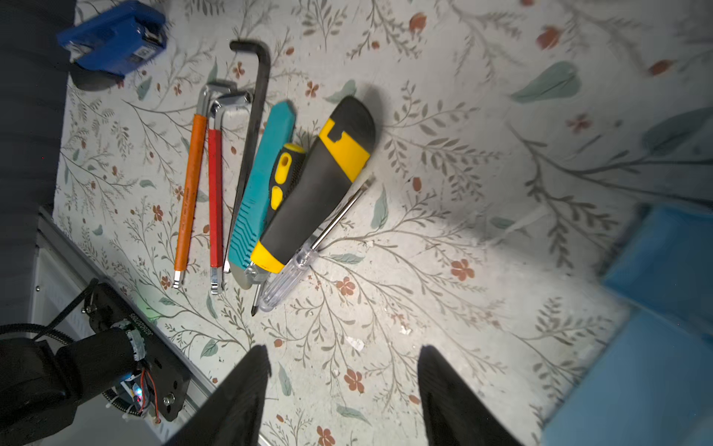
**If the picture were mirrored vertically, on which side of the black-and-yellow handle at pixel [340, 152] would the orange-handled driver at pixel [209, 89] show up, right or left?
1) left 2) right**
1

**To bring the orange-handled driver within the gripper's grasp, should the gripper travel toward the camera image's left side?
1) no 2) yes**
2

